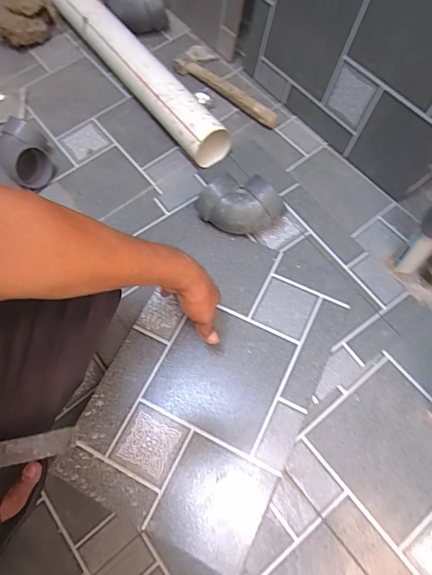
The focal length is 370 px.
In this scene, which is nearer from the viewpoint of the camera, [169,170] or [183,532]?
[183,532]

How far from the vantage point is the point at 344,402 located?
595 millimetres

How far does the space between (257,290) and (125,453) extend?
0.341 metres

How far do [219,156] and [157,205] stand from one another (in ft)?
0.581

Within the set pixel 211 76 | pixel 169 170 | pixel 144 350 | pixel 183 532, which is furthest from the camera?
pixel 211 76

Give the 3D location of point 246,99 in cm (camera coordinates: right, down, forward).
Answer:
(6.9, -42.2, 84.2)

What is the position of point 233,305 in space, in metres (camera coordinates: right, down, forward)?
(0.032, 0.033, 0.651)

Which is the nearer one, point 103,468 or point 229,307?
point 103,468

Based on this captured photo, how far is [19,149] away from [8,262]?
577mm

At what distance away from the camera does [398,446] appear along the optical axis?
56.3 centimetres

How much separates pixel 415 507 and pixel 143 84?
92.7 cm

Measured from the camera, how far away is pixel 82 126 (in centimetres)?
86.9

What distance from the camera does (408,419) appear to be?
580 millimetres

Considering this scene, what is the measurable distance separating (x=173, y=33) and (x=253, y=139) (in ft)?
1.440

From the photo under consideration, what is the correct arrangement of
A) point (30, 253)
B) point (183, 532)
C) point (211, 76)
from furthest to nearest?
point (211, 76)
point (183, 532)
point (30, 253)

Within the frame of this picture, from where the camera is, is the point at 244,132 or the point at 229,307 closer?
the point at 229,307

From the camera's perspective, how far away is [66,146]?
84.2 cm

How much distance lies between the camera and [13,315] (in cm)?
44.1

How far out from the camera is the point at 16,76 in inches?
39.46

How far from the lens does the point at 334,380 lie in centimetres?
60.4

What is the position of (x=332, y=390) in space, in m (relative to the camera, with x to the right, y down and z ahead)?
(0.191, 0.168, 0.599)

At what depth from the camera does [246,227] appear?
26.32 inches

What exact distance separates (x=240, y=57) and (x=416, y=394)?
2.925 ft
